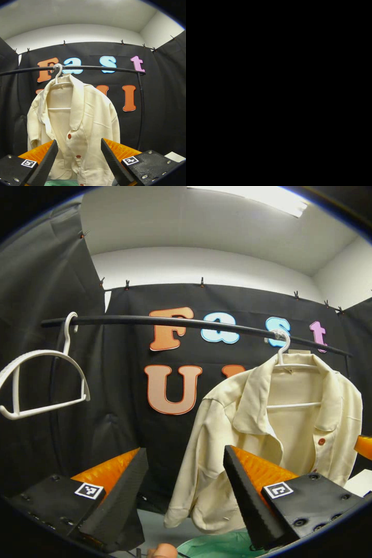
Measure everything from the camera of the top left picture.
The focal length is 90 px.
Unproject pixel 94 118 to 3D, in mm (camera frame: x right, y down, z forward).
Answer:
(5, 83, 250)

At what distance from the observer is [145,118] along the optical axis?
0.964 metres

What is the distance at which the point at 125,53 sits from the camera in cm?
112.2

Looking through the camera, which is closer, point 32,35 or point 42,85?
point 42,85

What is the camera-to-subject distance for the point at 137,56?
112.0cm

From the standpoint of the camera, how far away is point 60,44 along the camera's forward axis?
3.699 feet

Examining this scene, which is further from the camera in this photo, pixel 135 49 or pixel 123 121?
pixel 135 49

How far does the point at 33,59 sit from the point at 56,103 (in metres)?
1.176

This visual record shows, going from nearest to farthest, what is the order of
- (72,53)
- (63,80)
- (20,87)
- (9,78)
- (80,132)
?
(80,132) < (63,80) < (9,78) < (20,87) < (72,53)

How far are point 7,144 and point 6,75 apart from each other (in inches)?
36.73

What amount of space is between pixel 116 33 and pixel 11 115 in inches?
85.47

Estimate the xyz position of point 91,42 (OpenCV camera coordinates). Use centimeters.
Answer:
(2.3, -84.7, 115.7)

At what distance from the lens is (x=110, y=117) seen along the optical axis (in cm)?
24.2

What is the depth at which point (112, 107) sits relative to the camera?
0.249 meters

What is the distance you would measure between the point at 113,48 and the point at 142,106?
1.059 meters

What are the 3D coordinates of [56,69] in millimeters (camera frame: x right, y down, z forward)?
(-155, -118, 363)

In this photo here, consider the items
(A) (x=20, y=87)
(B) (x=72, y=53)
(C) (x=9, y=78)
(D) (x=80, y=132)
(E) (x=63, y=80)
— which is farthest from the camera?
(B) (x=72, y=53)

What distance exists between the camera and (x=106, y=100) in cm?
25.4

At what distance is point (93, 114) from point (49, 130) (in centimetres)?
18.8

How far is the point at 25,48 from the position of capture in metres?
1.065

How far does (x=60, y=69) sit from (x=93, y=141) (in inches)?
12.81

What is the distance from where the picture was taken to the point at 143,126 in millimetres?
431
